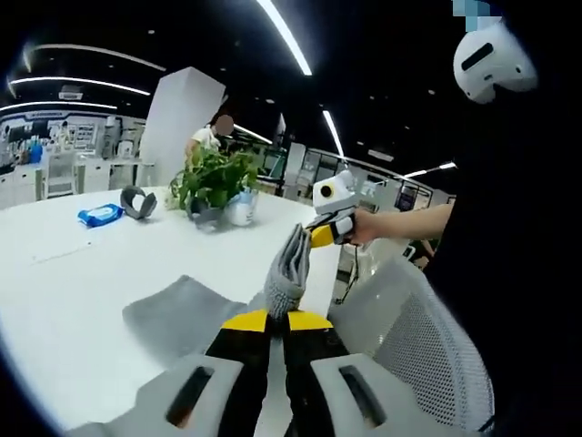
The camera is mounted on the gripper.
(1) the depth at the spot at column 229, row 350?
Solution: Roughly 6.4 cm from the viewpoint.
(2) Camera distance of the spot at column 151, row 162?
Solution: The spot at column 151, row 162 sits about 274.7 cm away.
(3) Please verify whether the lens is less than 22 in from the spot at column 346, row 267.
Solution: no
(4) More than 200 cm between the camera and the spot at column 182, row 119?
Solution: yes
